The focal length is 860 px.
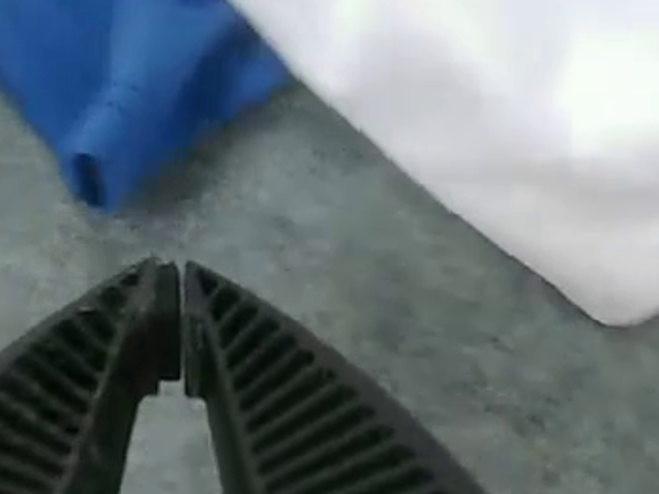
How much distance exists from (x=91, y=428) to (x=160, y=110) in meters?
0.081

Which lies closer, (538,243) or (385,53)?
(385,53)

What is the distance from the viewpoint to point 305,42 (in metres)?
0.174

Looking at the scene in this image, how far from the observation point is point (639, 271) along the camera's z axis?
20.9 centimetres

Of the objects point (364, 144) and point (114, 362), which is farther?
point (364, 144)

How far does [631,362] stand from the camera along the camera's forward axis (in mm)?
226

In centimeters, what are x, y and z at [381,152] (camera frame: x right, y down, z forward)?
(1.2, -2.3, 20.6)

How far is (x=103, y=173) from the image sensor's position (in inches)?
6.07

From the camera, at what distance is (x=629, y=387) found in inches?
8.89

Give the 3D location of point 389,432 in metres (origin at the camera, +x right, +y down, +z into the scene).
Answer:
(0.006, 0.020, 0.099)

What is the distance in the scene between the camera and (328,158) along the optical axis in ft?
0.664

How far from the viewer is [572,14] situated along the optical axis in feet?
0.621

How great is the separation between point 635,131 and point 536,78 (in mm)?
24

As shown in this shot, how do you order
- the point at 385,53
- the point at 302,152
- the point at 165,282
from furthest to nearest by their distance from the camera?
the point at 302,152 → the point at 385,53 → the point at 165,282

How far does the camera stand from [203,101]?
0.594ft

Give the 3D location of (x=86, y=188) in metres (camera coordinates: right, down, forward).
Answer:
(-0.049, -0.012, 0.169)

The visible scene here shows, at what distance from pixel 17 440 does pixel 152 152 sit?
93mm

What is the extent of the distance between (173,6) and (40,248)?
6.5 cm

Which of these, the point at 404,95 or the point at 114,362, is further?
the point at 404,95

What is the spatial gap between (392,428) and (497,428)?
4.92 inches

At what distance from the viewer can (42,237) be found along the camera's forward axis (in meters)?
0.187

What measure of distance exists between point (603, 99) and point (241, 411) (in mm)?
121

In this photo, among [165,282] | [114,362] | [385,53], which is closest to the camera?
[114,362]
